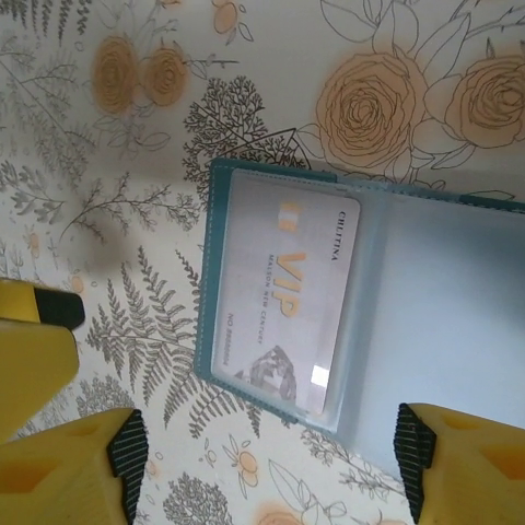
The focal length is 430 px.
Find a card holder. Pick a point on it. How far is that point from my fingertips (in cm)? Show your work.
Where the fingertips would meet: at (271, 424), depth ~ 9.3 cm
Card holder: at (475, 300), depth ~ 12.5 cm
Forward = object depth - fingertip depth = 12.5 - 9.3 = 3.2 cm
Right of the fingertips ~ 6.1 cm
Down from the fingertips ~ -2.4 cm
Straight-line distance = sqrt(forward**2 + right**2 + down**2) = sqrt(3.2**2 + 6.1**2 + (-2.4)**2) = 7.3 cm
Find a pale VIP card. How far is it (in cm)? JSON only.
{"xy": [290, 235], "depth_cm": 16.2}
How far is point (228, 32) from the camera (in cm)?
17.8
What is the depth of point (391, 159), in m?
0.146
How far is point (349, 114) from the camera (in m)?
0.152
